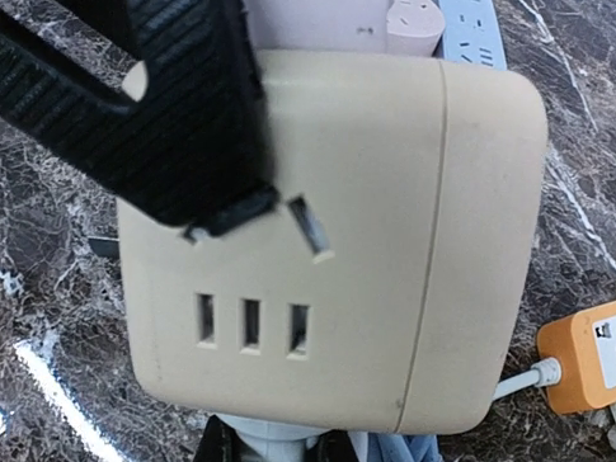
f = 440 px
Tell me the distance from the camera to the spot at (74,310). About 18.9 cm from the camera.
Which object has the greater depth, the spot at (405,376) or the spot at (581,62)? Looks like the spot at (581,62).
From where this photo was taken, how far away is the spot at (388,448)? About 14.5 cm.
hey which is further back, the spot at (81,192) or the spot at (66,364) The more distant is the spot at (81,192).
